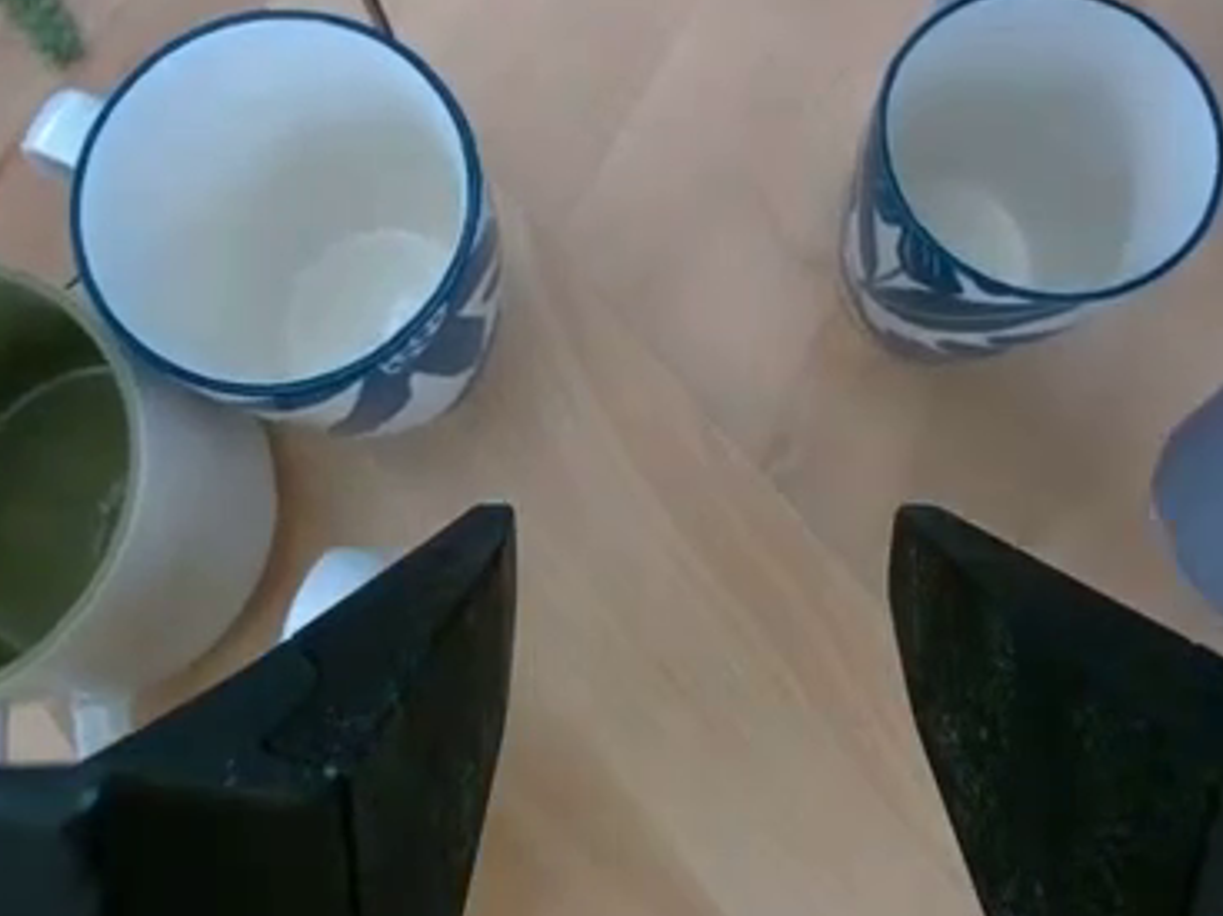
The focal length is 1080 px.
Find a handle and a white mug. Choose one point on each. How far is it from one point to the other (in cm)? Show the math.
Handle: at (68, 114), depth ≈ 24.9 cm
White mug: at (328, 194), depth ≈ 29.8 cm
Gap across the image ≈ 5.0 cm
Depth gap = 29.8 − 24.9 = 4.9 cm
Straight-line distance = √(gap across the image² + depth gap²) = √(5.0² + 4.9²) = 7.0 cm
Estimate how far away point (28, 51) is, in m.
0.403
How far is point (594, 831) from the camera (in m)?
0.298
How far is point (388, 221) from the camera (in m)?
0.323
